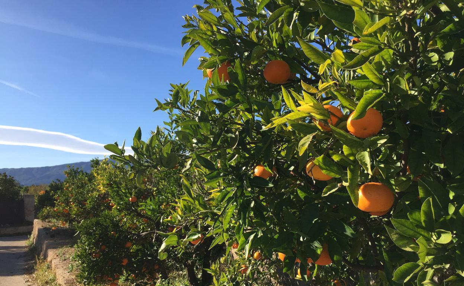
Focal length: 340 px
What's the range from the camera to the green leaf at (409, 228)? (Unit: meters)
Approximately 0.654 m.

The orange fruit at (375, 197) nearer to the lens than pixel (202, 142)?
Yep.

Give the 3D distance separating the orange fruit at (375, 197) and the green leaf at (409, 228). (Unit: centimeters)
Approximately 8.5 cm.

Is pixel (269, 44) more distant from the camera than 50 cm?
Yep.

